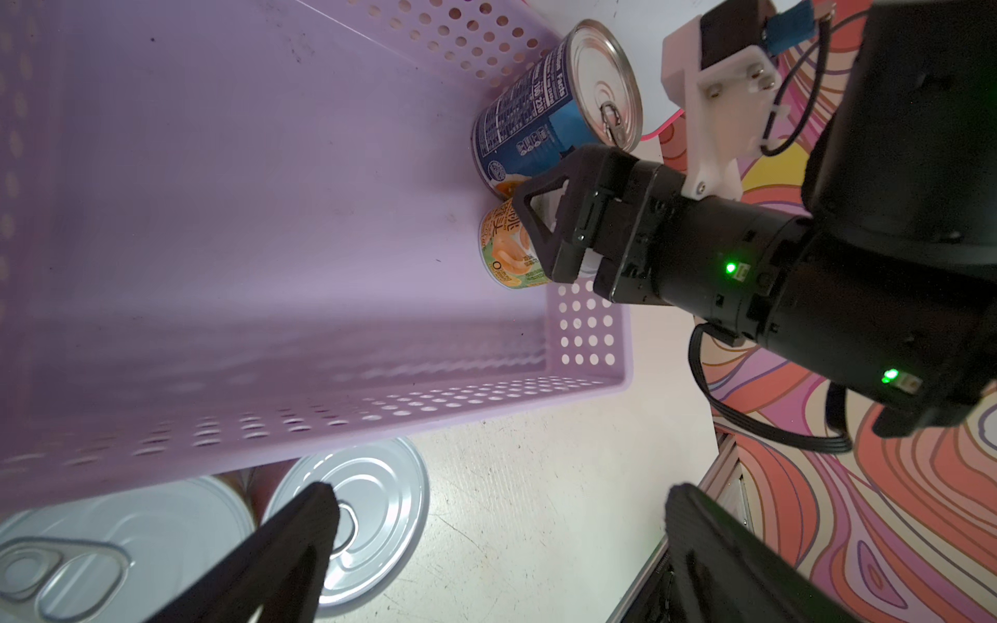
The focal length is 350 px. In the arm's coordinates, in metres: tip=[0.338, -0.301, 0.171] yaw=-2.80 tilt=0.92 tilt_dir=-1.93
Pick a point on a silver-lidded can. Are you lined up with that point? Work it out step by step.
Silver-lidded can: pixel (373, 506)
Where the gripper would land if lowered vertically: (372, 449)
Offset right in the picture ≈ 0.003 m
Offset up in the picture ≈ -0.025 m
Picture right, in the arm's axes = (cos(yaw), sin(yaw)) = (cos(-2.80), sin(-2.80)) = (-0.942, -0.335)
Picture up, in the arm's axes = (-sin(yaw), cos(yaw)) = (0.335, -0.942)
Move = offset right × picture right + offset up × picture up = 0.003 × (-0.942, -0.335) + (-0.025) × (0.335, -0.942) = (-0.011, 0.023) m
New position = tip + move = (0.338, -0.301) + (-0.011, 0.023) = (0.327, -0.278) m
Distance to move = √((-0.011)² + 0.023²) = 0.025 m
Lined up (within 0.02 m)? 0.025 ≥ 0.02, so no
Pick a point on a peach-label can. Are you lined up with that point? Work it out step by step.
Peach-label can: pixel (504, 253)
Where the gripper would land if lowered vertically: (372, 449)
Offset right in the picture ≈ 0.107 m
Offset up in the picture ≈ 0.120 m
Picture right, in the arm's axes = (cos(yaw), sin(yaw)) = (cos(-2.80), sin(-2.80)) = (-0.942, -0.335)
Picture up, in the arm's axes = (-sin(yaw), cos(yaw)) = (0.335, -0.942)
Move = offset right × picture right + offset up × picture up = 0.107 × (-0.942, -0.335) + 0.120 × (0.335, -0.942) = (-0.061, -0.149) m
New position = tip + move = (0.338, -0.301) + (-0.061, -0.149) = (0.277, -0.450) m
Distance to move = √((-0.061)² + (-0.149)²) = 0.161 m
Lined up (within 0.02 m)? 0.161 ≥ 0.02, so no
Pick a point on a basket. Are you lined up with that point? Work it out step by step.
Basket: pixel (593, 385)
Where the gripper would land if lowered vertically: (372, 449)
Offset right in the picture ≈ 0.160 m
Offset up in the picture ≈ 0.025 m
Picture right, in the arm's axes = (cos(yaw), sin(yaw)) = (cos(-2.80), sin(-2.80)) = (-0.942, -0.335)
Picture up, in the arm's axes = (-sin(yaw), cos(yaw)) = (0.335, -0.942)
Move = offset right × picture right + offset up × picture up = 0.160 × (-0.942, -0.335) + 0.025 × (0.335, -0.942) = (-0.142, -0.077) m
New position = tip + move = (0.338, -0.301) + (-0.142, -0.077) = (0.196, -0.378) m
Distance to move = √((-0.142)² + (-0.077)²) = 0.162 m
Lined up (within 0.02 m)? 0.162 ≥ 0.02, so no
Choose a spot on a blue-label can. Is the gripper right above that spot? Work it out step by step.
Blue-label can: pixel (539, 123)
Where the gripper would land if lowered vertically: (372, 449)
Offset right in the picture ≈ 0.098 m
Offset up in the picture ≈ 0.196 m
Picture right, in the arm's axes = (cos(yaw), sin(yaw)) = (cos(-2.80), sin(-2.80)) = (-0.942, -0.335)
Picture up, in the arm's axes = (-sin(yaw), cos(yaw)) = (0.335, -0.942)
Move = offset right × picture right + offset up × picture up = 0.098 × (-0.942, -0.335) + 0.196 × (0.335, -0.942) = (-0.027, -0.217) m
New position = tip + move = (0.338, -0.301) + (-0.027, -0.217) = (0.311, -0.518) m
Distance to move = √((-0.027)² + (-0.217)²) = 0.219 m
Lined up (within 0.02 m)? 0.219 ≥ 0.02, so no
